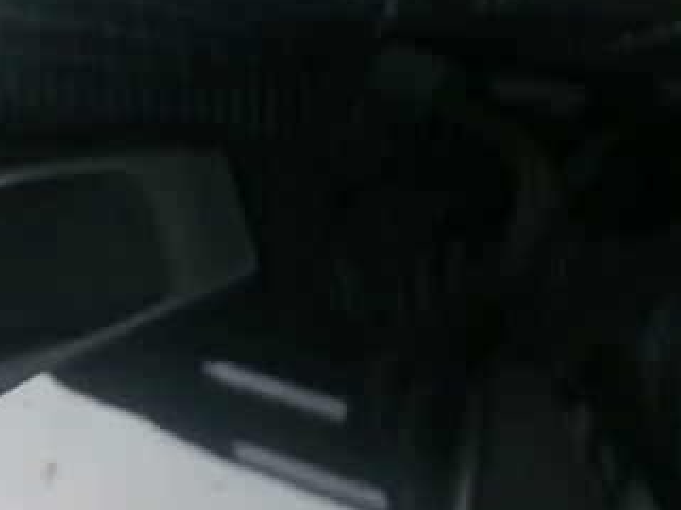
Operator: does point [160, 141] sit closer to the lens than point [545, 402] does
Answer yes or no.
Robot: No
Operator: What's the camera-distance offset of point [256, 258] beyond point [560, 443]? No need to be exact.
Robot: 91 mm
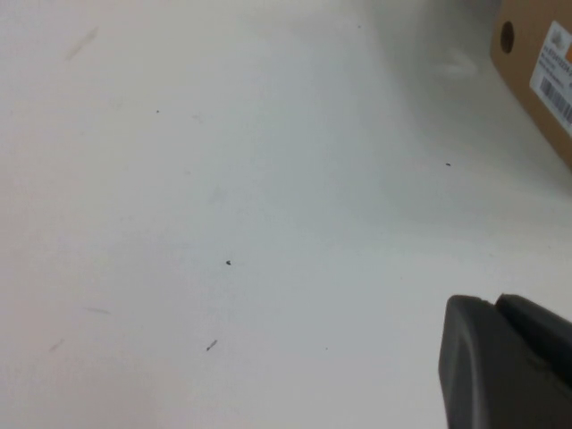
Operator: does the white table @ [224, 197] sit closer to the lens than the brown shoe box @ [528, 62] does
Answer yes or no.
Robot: Yes
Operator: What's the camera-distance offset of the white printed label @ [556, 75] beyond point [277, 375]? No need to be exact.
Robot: 142 mm
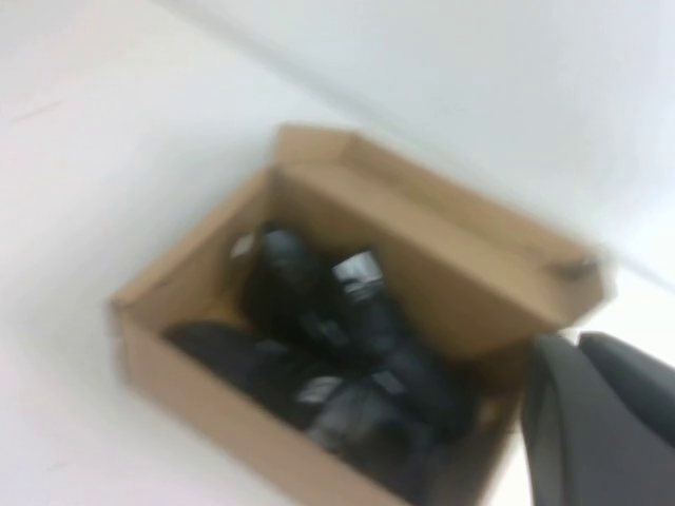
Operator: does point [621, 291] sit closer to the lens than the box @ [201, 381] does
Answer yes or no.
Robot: No
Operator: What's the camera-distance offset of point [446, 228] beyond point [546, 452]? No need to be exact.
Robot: 609 mm
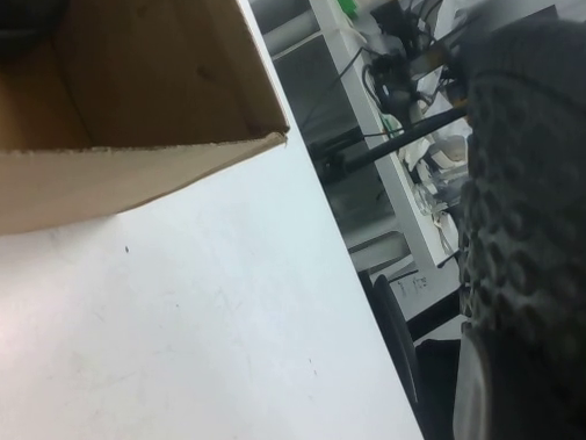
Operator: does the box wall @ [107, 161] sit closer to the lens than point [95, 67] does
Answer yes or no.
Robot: Yes
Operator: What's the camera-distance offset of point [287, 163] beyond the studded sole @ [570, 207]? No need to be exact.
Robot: 650 mm
